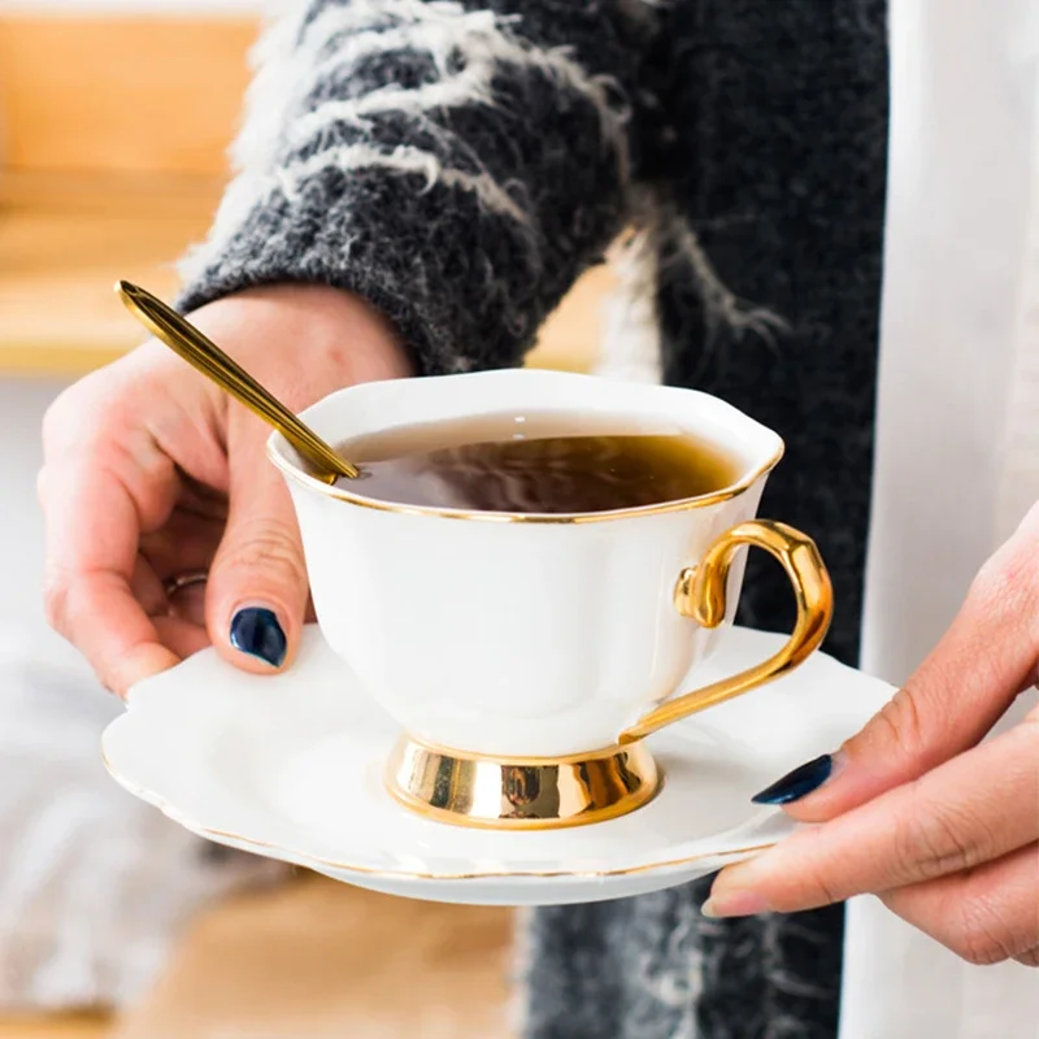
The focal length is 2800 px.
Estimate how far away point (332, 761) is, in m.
0.588
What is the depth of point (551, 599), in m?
0.565
